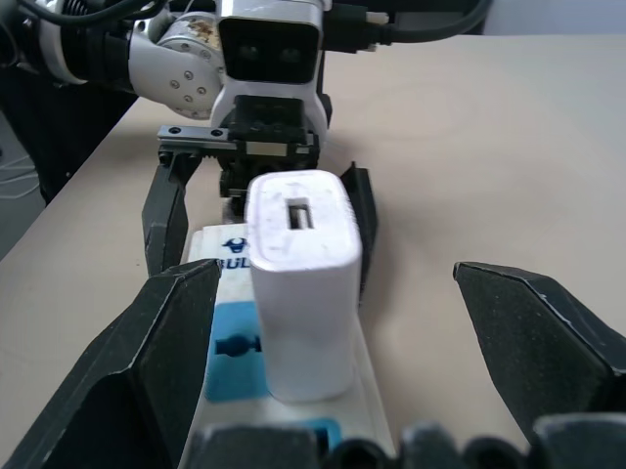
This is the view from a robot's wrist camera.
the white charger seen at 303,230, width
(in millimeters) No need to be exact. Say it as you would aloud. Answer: Twenty-five millimetres.
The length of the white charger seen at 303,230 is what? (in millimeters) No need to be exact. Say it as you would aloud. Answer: Sixty-six millimetres.
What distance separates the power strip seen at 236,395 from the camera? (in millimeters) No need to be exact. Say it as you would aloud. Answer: One hundred eleven millimetres.
